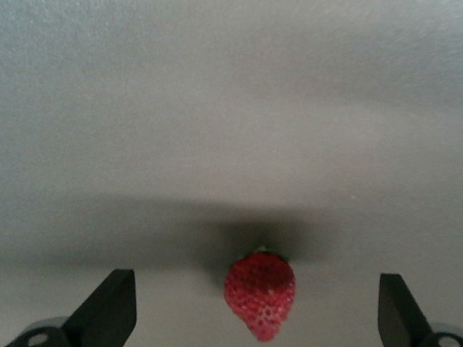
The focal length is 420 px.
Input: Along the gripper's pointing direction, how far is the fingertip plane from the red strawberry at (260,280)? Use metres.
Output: 0.008 m forward.
